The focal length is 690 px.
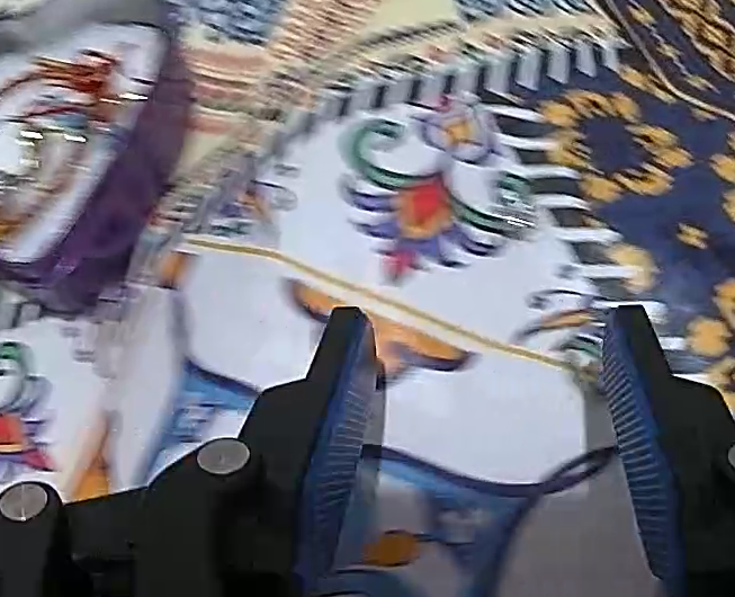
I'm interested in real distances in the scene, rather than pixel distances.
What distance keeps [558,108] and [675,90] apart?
51 millimetres

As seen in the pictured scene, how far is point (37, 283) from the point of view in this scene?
174mm

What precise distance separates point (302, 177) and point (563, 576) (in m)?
0.110

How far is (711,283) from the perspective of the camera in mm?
150

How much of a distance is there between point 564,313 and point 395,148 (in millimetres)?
58

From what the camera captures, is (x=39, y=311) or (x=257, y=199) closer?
(x=257, y=199)

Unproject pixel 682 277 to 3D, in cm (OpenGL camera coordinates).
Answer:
(7.3, 0.3, -15.1)

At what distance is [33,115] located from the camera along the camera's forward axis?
7.49 inches

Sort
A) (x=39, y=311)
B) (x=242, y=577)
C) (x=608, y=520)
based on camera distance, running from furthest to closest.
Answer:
(x=39, y=311)
(x=608, y=520)
(x=242, y=577)

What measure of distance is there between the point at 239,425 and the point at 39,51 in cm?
14.3

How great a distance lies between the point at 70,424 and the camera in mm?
180

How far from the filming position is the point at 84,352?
19.0 cm

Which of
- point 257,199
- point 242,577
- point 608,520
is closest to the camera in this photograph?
point 242,577

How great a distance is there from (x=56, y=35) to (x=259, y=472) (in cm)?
18.2

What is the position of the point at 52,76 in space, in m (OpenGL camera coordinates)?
(-0.102, 0.064, -0.196)

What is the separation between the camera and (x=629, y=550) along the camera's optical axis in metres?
0.125

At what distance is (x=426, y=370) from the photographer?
15.0 centimetres

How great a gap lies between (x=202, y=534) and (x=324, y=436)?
0.95 inches

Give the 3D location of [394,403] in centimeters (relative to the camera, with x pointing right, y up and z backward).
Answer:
(0.5, -2.3, -14.8)

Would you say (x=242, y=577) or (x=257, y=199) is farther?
(x=257, y=199)

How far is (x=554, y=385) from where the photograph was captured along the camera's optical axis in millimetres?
146

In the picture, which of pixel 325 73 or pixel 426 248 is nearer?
pixel 426 248

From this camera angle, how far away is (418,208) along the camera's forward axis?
0.534 ft
